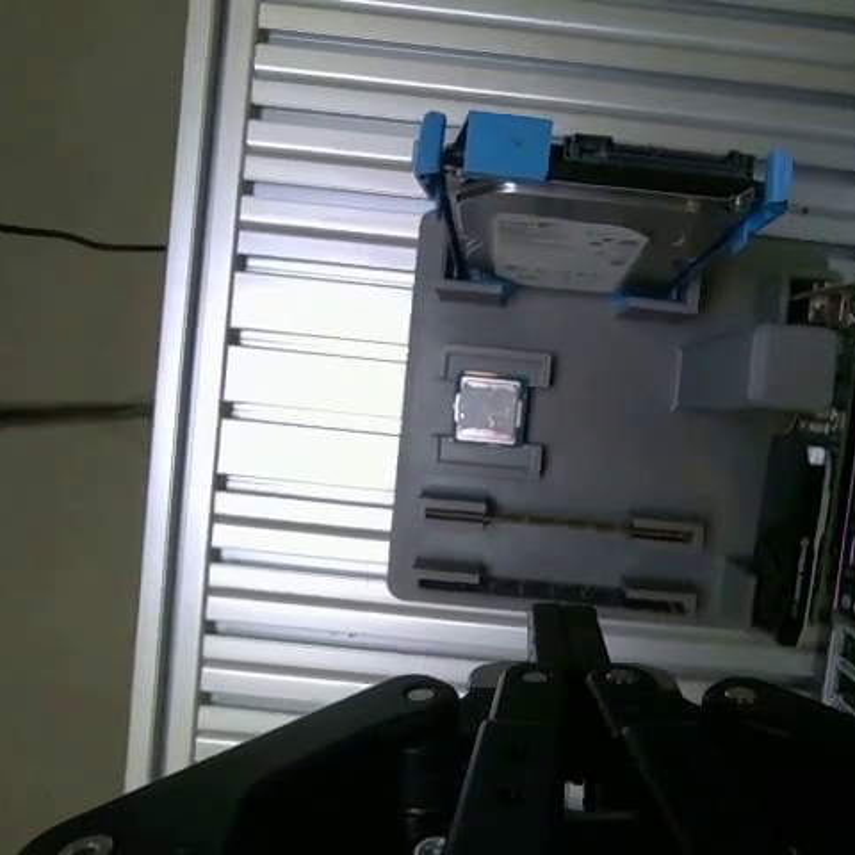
**Question:** Tell me the width of the square silver processor chip near (x=488, y=405) in the real world. Tell me briefly.
**Answer:** Something like 3.5 centimeters.

